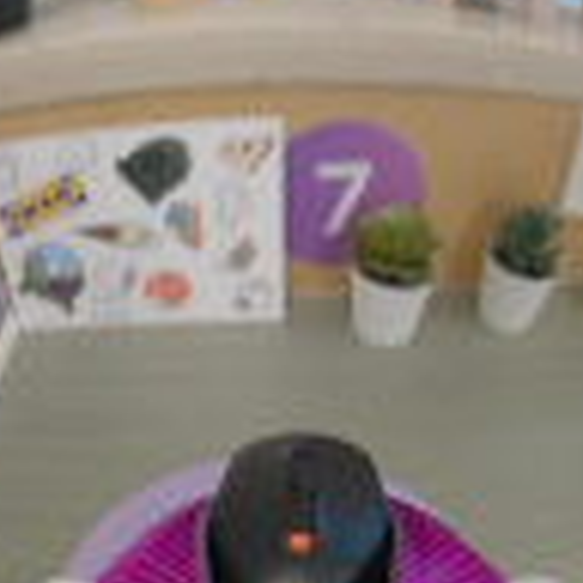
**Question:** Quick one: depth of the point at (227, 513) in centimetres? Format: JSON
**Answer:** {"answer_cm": 12.0}

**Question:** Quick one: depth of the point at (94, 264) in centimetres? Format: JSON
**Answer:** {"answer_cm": 36.8}

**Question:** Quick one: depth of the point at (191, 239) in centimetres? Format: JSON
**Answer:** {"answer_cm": 36.6}

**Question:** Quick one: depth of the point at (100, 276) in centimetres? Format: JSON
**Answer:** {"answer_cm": 37.3}

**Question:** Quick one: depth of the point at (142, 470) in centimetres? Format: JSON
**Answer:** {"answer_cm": 30.2}

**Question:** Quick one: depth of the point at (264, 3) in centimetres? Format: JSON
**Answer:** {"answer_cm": 34.1}

